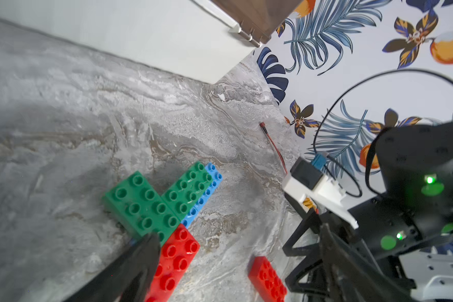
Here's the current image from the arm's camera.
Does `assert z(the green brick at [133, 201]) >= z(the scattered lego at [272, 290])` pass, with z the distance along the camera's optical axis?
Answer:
No
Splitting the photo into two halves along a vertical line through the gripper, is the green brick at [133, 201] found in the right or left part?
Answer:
Left
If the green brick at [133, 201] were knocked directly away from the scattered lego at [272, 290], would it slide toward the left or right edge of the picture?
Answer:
Left
